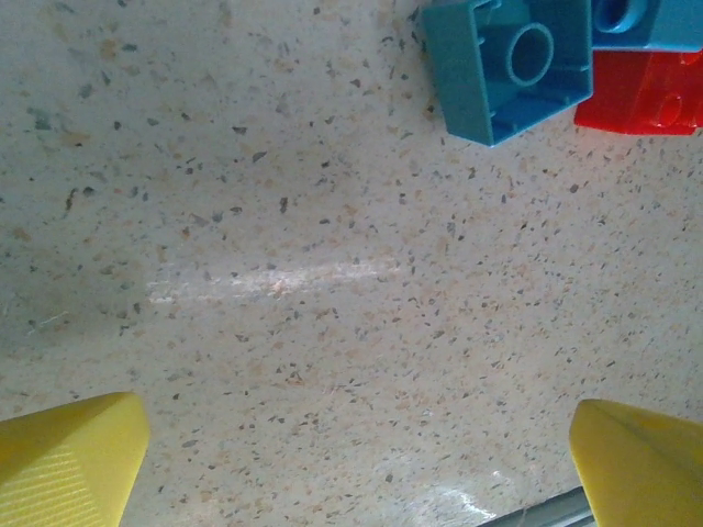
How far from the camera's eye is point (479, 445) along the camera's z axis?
0.648 feet

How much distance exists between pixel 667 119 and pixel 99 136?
14.7cm

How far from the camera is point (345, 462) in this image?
16.7cm

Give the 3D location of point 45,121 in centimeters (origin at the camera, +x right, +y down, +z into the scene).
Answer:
(-6.2, -2.9, 8.6)

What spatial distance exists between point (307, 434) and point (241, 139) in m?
0.104

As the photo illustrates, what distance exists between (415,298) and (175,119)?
0.090 metres

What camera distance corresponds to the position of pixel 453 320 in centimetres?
15.6

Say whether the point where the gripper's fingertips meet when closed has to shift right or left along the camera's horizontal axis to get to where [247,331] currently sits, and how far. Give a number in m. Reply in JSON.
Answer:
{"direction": "left", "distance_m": 0.032}

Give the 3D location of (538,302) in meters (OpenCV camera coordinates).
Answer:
(0.075, 0.016, 0.170)

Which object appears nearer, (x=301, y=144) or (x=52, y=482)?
(x=52, y=482)

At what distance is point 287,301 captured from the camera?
126 millimetres

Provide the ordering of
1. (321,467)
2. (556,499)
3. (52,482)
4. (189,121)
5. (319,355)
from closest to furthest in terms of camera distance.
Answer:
(52,482), (189,121), (319,355), (321,467), (556,499)

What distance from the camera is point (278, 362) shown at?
134 millimetres

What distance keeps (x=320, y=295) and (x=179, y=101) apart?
64 mm

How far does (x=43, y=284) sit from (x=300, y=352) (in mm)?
71

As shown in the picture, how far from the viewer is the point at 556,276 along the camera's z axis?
0.167m

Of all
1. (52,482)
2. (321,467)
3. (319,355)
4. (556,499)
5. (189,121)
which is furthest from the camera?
(556,499)

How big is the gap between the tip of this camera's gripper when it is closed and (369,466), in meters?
0.094

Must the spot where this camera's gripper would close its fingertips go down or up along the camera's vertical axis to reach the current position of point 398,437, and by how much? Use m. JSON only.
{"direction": "down", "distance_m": 0.036}

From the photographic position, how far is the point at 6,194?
0.291 feet

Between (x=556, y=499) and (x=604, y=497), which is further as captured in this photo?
(x=556, y=499)

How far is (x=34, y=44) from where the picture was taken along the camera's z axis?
0.080 meters

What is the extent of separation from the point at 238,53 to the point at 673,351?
262mm

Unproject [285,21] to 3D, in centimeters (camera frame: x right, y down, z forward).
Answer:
(-1.5, -5.4, 9.4)

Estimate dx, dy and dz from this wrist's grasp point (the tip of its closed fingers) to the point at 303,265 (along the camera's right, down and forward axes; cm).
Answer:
(-1.5, -3.4, 2.9)

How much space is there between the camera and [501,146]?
0.131 m

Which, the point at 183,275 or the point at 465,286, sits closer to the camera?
the point at 183,275
